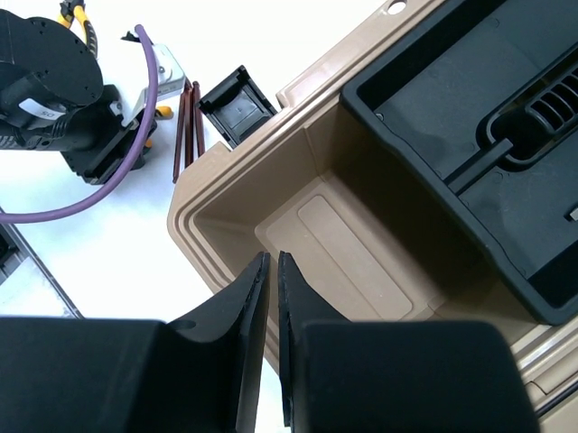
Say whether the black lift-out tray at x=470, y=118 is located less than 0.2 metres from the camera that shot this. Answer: no
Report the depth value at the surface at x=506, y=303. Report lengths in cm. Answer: 26.4
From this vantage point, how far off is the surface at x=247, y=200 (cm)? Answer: 31.2
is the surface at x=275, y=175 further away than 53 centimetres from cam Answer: no
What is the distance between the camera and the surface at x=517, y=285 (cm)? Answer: 21.1
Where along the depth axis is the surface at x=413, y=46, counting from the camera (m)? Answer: 0.238
